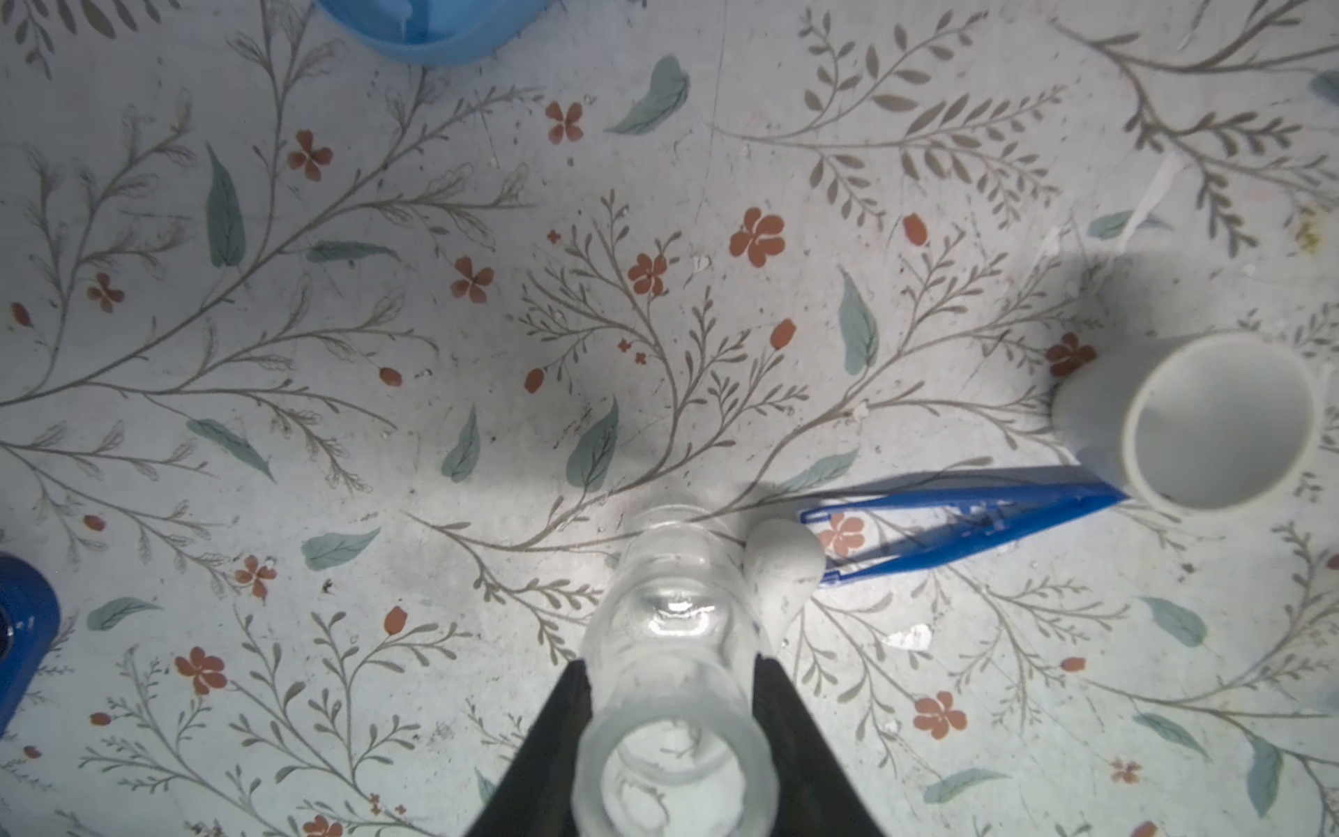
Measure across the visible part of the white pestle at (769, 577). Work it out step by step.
True size: about 2.4 cm
Opposite edges: (743, 562), (807, 601)
Apparent size = sqrt((807 - 743)^2 + (601 - 562)^2) = 75 px
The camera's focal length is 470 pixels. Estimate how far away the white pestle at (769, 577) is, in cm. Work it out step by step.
Distance from the camera = focal length * true size / apparent size = 470 * 2.4 / 75 = 15.0 cm
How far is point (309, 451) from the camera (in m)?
0.166
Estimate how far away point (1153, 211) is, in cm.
14.1
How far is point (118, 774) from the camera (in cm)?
19.1
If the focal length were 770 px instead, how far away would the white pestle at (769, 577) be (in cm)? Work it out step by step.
Distance from the camera = focal length * true size / apparent size = 770 * 2.4 / 75 = 24.6 cm
